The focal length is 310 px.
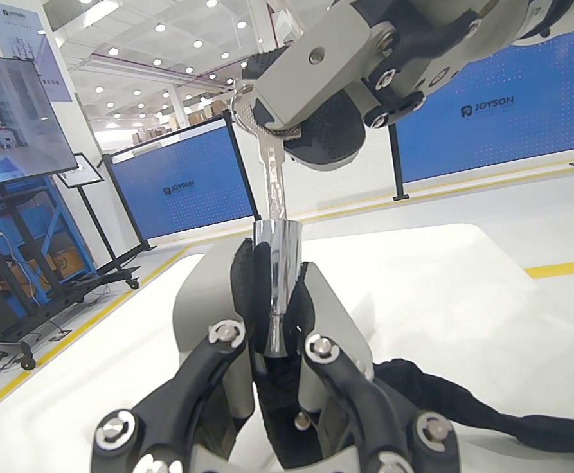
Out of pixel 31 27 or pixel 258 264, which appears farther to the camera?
pixel 31 27

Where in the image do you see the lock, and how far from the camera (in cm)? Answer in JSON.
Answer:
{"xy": [277, 287], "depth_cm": 11.4}

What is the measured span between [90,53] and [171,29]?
4.024 feet

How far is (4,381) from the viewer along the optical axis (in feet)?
5.018

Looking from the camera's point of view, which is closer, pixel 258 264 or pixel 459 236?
pixel 258 264

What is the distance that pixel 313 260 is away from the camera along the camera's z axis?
52.7cm

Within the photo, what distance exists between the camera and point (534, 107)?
2442 mm

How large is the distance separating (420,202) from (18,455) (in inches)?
115.67

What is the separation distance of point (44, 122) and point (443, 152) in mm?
3249

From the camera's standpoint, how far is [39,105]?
7.732ft

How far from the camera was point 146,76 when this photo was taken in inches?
207.56

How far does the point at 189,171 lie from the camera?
3.302m

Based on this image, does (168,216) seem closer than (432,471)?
No

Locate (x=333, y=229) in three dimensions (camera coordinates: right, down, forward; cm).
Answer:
(39.6, -6.0, 268.6)

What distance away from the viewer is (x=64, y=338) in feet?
6.187

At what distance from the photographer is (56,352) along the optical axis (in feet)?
5.662

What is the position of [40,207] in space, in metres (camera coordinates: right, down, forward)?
(-2.189, -0.265, 2.642)

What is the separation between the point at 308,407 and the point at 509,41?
0.185m
